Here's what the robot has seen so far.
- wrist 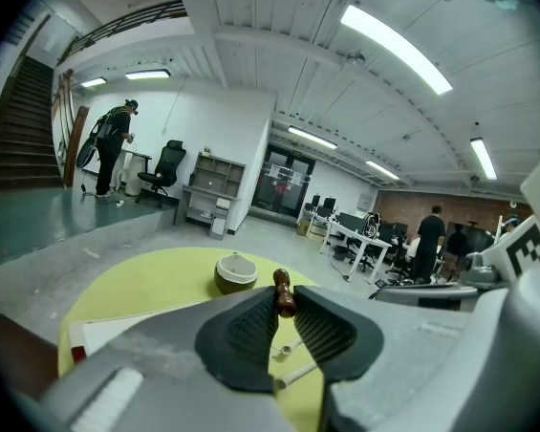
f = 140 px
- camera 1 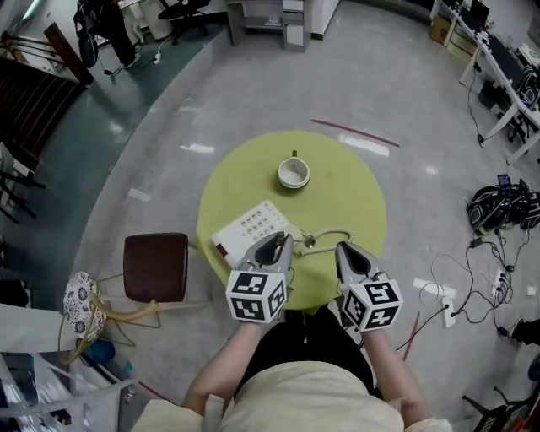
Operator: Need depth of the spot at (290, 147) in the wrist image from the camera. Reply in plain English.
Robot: 412 centimeters from the camera.
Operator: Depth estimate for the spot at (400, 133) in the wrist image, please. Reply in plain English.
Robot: Its depth is about 182 centimeters.
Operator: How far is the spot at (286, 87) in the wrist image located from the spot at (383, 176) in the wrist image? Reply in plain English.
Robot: Roughly 397 centimeters in a straight line.
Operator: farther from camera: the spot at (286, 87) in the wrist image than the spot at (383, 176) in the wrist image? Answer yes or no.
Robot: No
